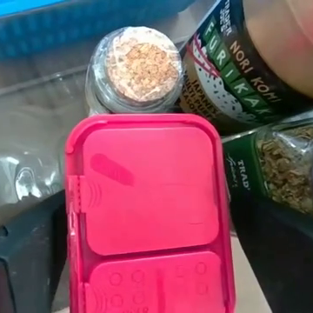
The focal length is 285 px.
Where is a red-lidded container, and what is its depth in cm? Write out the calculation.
Pixel: (149, 209)
Edges: (67, 217), (227, 211)
Span in the image = √((227 - 67)² + (217 - 211)²) = 160 px
Real span ≈ 4.6 cm
Depth = focal length · real span / span in the image = 285 · 4.6 / 160 = 8.2 cm
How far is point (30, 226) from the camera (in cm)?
7.4
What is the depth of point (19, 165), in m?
0.155
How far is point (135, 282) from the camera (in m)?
0.075
